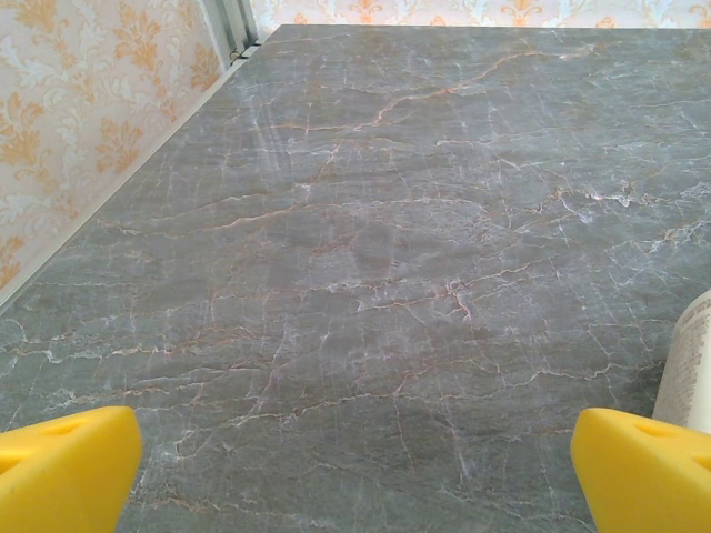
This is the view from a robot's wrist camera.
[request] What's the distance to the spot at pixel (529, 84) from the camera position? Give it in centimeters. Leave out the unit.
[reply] 31.2
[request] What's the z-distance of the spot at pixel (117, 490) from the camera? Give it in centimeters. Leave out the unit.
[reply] 8.6
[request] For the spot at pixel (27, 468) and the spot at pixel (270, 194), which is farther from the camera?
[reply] spot at pixel (270, 194)
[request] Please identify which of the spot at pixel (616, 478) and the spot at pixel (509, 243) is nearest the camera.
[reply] spot at pixel (616, 478)
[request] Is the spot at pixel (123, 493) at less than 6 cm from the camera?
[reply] No.
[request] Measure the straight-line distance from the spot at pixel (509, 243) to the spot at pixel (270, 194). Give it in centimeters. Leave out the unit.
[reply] 13.9
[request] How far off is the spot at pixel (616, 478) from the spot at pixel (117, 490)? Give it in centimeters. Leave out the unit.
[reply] 9.6
